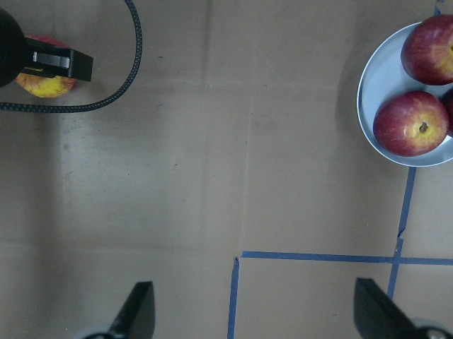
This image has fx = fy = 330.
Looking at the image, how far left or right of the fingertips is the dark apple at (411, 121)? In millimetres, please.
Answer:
For the dark apple at (411, 121): 197 mm right.
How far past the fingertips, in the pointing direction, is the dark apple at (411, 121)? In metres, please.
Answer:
Estimated 0.223 m.
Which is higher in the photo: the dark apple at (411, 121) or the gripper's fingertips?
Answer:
The dark apple at (411, 121) is higher in the photo.
